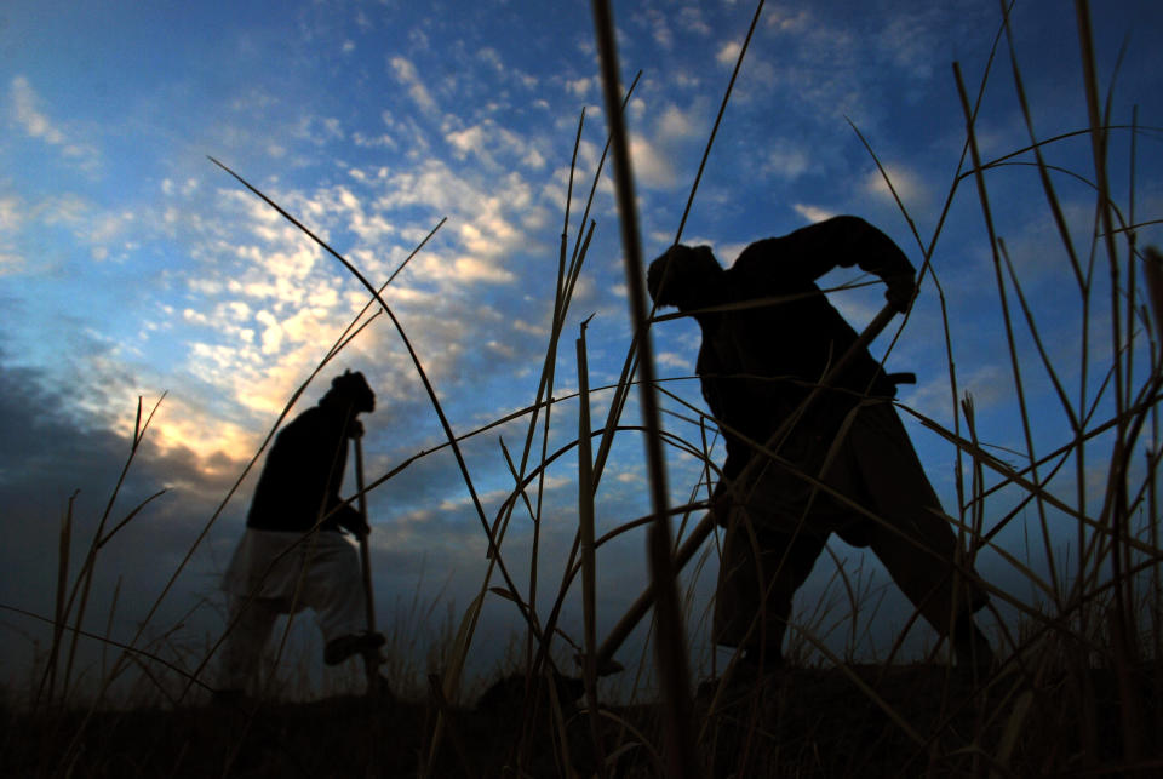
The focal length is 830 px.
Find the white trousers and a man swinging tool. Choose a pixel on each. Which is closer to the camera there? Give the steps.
White trousers: pixel (287, 594), depth ≈ 363.4 cm
Man swinging tool: pixel (808, 439), depth ≈ 268.7 cm
Depths: 268.7 < 363.4
Answer: man swinging tool
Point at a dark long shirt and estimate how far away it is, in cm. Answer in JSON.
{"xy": [788, 331], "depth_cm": 278.2}
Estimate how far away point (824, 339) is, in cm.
278.8
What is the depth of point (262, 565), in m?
3.710
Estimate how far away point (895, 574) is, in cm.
245.4
